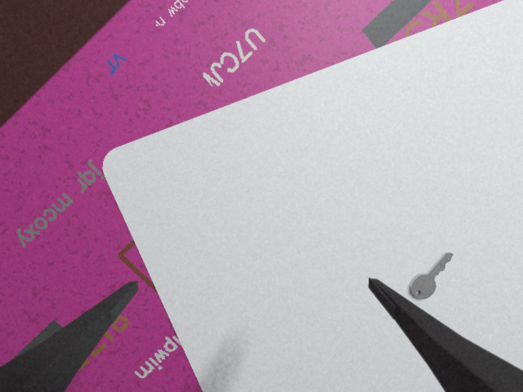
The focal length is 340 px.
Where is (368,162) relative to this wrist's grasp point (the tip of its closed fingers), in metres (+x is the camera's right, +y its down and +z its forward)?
(0.087, -0.064, 0.120)

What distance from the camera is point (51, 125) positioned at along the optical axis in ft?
0.805

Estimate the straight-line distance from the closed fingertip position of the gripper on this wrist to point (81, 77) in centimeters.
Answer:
20.2

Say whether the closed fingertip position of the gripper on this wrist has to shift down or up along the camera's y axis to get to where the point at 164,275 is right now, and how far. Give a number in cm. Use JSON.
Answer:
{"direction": "down", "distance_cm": 2.5}

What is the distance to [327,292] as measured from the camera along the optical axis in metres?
0.277

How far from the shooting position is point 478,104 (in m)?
0.264

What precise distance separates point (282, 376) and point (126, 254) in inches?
6.48

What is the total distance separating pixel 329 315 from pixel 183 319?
0.120 m

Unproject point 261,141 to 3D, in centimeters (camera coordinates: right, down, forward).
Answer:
(0.0, -4.1, 25.7)

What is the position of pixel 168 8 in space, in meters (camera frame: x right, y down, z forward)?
(-0.066, -0.134, 0.240)

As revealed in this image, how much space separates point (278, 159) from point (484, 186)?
17.1 centimetres

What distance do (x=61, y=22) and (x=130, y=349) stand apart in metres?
0.939

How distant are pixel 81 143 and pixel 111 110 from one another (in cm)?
3.3

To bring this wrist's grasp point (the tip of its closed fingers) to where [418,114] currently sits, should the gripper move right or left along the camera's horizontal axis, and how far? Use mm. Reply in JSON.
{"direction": "right", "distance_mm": 125}

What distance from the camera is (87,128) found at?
0.247m

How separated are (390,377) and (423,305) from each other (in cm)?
7.0

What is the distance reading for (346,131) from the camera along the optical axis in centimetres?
26.0

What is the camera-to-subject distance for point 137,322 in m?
0.270

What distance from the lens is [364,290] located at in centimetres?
27.9

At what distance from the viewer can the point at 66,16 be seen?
88.1 cm

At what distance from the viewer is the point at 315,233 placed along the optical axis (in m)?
0.269

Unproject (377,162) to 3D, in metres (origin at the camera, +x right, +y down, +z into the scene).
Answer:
(0.092, -0.026, 0.265)
